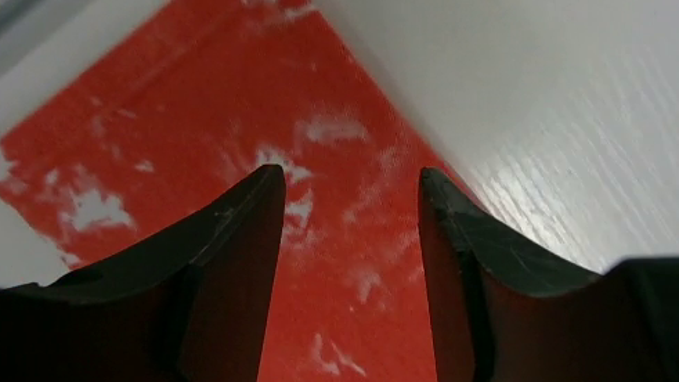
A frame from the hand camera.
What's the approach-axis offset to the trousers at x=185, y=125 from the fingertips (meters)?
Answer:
Something like 0.040 meters.
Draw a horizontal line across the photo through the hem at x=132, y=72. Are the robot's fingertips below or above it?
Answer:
The robot's fingertips appear below the hem at x=132, y=72 in the photo.
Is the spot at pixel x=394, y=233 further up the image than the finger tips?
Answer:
No.
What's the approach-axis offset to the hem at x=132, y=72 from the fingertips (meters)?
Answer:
Something like 0.054 meters.
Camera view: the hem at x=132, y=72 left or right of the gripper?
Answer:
Going by the photo, left.
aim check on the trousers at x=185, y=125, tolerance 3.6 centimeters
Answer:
no
